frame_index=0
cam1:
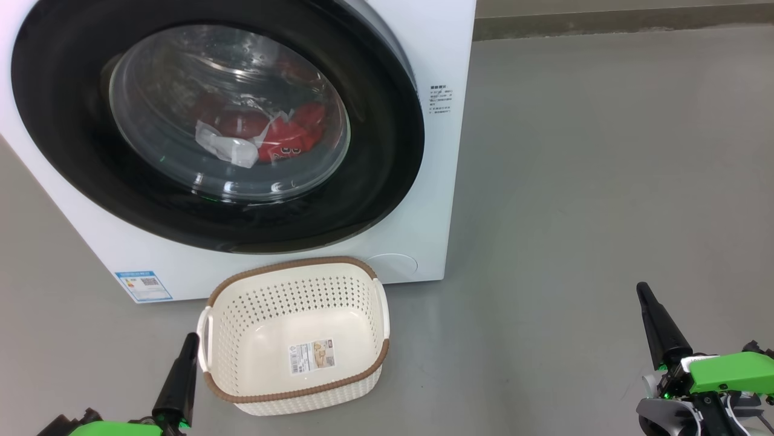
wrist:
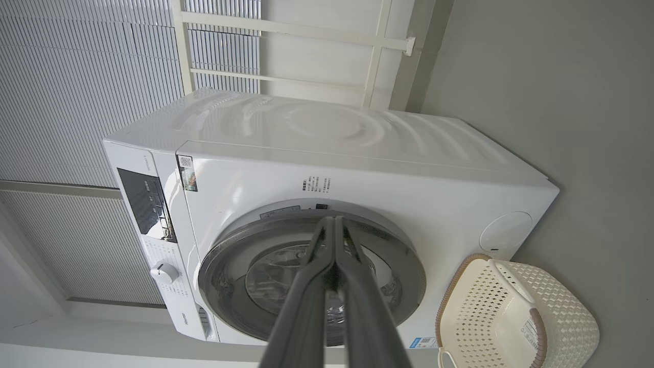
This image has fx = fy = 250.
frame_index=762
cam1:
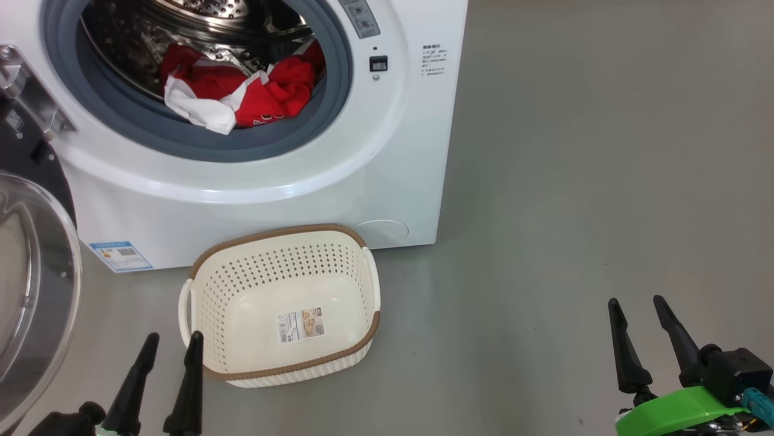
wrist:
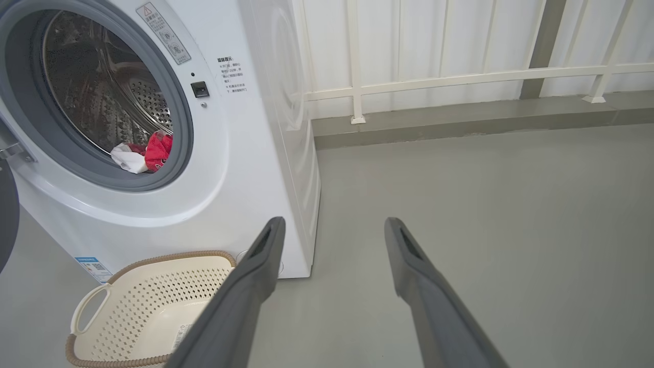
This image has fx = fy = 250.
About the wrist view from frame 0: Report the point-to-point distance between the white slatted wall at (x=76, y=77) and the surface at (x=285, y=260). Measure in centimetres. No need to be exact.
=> 167
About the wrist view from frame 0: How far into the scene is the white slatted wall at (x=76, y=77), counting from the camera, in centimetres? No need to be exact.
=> 128
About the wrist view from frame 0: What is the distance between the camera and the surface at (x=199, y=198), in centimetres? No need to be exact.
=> 45
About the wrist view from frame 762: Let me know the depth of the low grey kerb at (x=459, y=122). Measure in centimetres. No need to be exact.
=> 117
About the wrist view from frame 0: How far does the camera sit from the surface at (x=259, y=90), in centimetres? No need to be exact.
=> 128
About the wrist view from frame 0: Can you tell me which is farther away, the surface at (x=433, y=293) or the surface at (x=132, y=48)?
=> surface at (x=132, y=48)
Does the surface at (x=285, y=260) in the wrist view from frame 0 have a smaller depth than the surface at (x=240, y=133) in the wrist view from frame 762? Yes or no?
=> No.
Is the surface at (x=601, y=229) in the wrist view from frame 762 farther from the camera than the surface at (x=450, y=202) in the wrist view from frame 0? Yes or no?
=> Yes.
